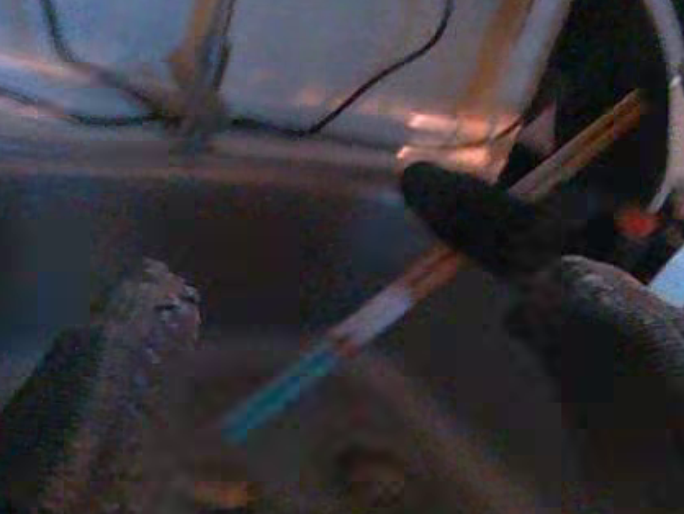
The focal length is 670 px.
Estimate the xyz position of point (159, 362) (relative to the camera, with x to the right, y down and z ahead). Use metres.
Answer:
(-0.022, 0.013, 0.080)

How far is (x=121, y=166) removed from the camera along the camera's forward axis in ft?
1.501

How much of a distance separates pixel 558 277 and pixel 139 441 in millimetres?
62

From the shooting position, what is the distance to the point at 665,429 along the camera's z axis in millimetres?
73

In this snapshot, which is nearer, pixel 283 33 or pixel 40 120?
pixel 40 120

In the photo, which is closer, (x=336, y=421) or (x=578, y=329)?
(x=578, y=329)

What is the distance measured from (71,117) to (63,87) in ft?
0.073

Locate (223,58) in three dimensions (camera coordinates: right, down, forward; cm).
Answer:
(-9.3, -15.5, 51.4)

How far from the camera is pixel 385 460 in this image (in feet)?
1.808

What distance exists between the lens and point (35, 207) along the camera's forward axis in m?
0.422

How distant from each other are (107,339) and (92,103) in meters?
0.472

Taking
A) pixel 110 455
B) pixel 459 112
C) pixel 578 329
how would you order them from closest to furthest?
pixel 110 455 → pixel 578 329 → pixel 459 112

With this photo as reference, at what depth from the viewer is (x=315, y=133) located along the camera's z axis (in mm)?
640

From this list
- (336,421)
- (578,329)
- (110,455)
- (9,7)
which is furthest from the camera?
(336,421)

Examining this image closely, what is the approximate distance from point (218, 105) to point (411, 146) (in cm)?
29.3

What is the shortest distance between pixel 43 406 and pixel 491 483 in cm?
53.2

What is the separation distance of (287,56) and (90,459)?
22.09 inches

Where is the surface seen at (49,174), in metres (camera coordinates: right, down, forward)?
(-0.189, -0.053, 0.420)

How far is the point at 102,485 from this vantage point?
0.063 m

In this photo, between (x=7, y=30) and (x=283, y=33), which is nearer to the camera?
(x=7, y=30)

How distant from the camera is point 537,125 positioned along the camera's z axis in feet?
2.038

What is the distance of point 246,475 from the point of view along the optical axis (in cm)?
48.6

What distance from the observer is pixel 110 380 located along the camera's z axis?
0.070 meters
